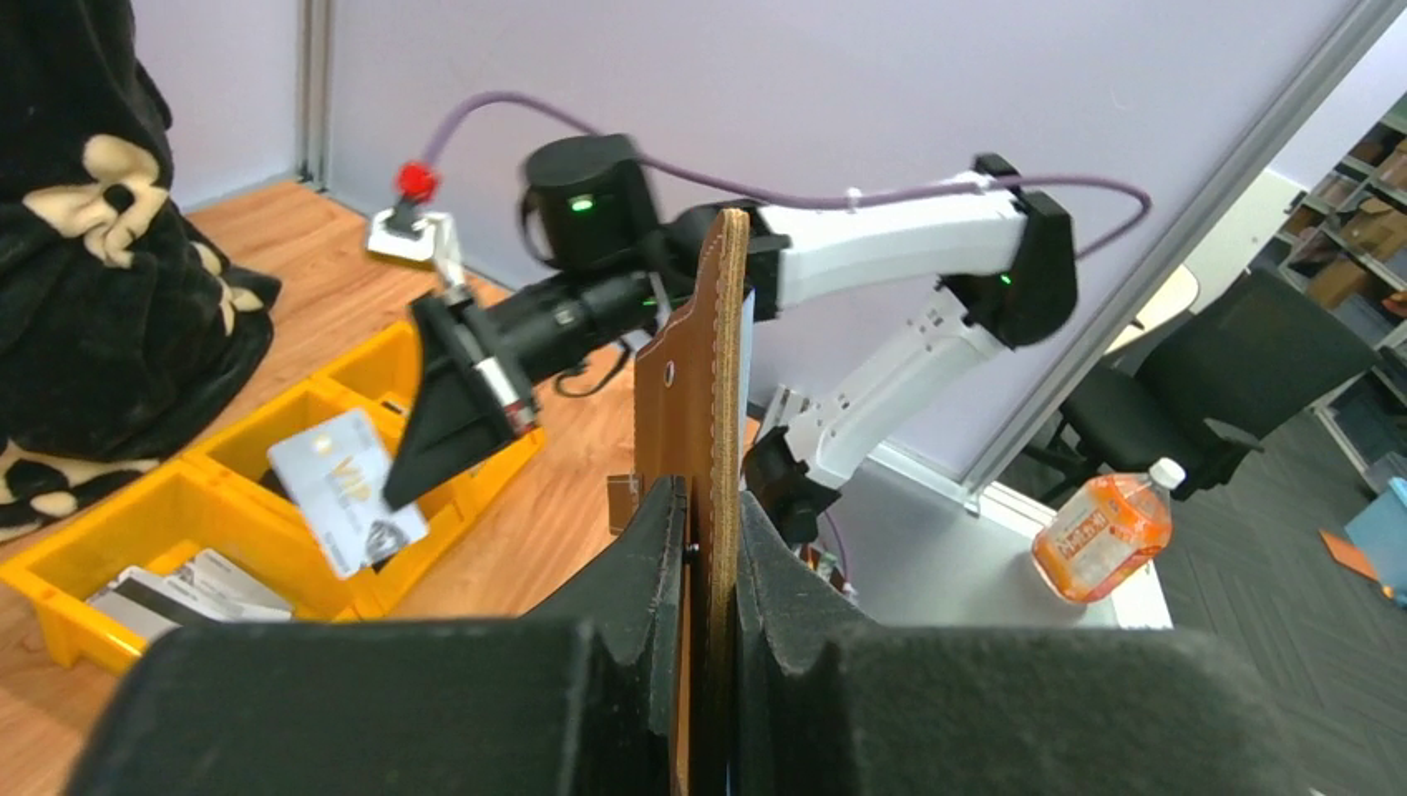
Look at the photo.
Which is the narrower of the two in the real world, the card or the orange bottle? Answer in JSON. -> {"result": "card"}
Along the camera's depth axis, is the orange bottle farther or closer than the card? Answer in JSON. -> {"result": "farther"}
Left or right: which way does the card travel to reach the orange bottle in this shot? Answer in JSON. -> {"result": "right"}
